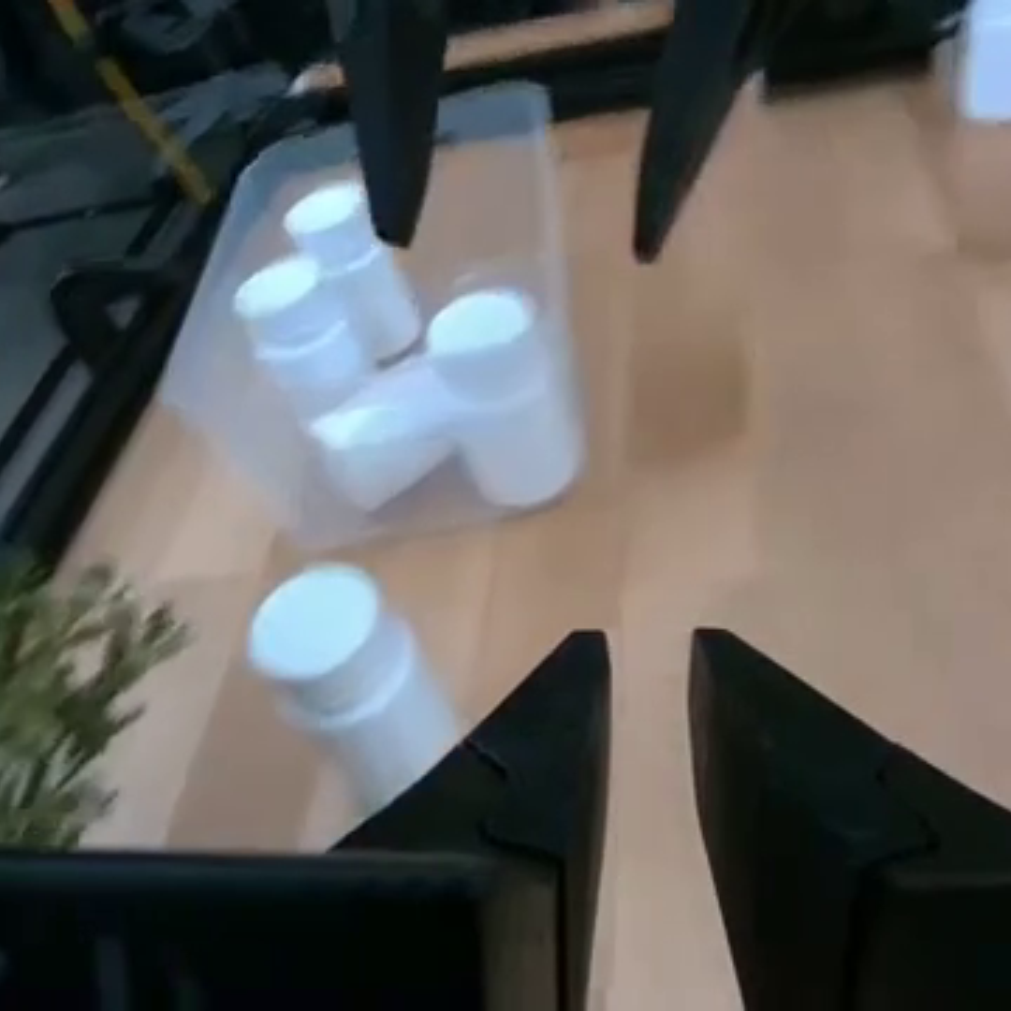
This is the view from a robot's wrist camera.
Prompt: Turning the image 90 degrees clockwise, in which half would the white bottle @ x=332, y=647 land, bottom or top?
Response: Top

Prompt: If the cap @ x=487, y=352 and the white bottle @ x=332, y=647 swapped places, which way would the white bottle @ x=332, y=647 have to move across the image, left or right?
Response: Right

